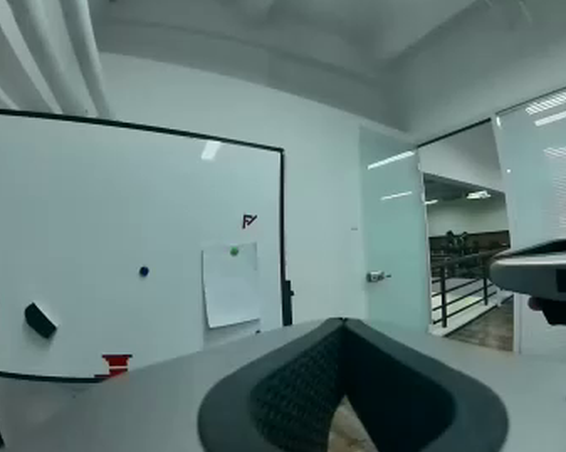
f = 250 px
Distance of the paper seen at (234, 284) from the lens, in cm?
99.9 cm.
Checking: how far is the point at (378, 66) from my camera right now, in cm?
262.3 cm.
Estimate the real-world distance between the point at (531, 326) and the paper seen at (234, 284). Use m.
2.267 m.
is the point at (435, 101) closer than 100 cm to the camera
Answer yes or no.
No.
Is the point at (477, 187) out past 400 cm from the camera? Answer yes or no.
No.
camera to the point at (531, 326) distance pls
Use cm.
138.9 cm.
